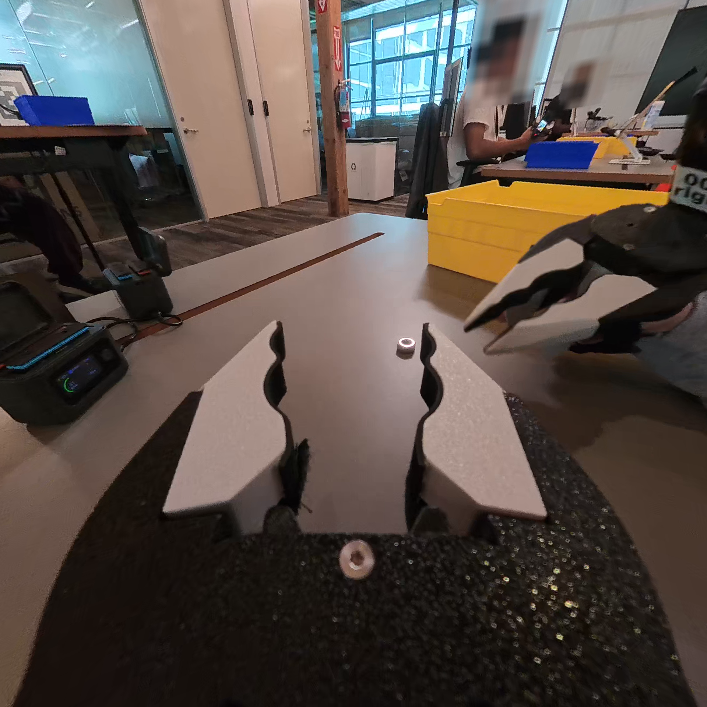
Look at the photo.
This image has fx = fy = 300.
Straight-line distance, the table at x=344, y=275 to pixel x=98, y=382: 327 millimetres.
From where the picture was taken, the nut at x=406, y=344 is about 307 millimetres away.
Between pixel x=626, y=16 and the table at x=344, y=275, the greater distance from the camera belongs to pixel x=626, y=16.
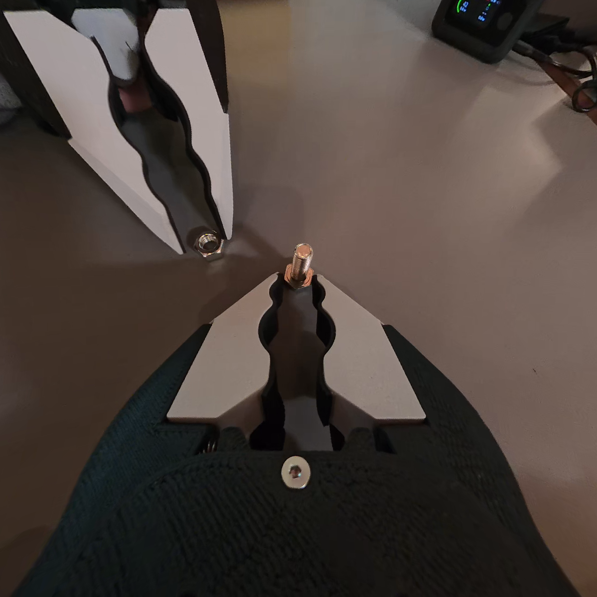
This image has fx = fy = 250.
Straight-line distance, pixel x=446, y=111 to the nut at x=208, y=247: 230 millimetres.
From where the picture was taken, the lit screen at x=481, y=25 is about 219 millimetres away.
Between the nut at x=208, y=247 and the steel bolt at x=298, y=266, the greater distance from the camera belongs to the nut.
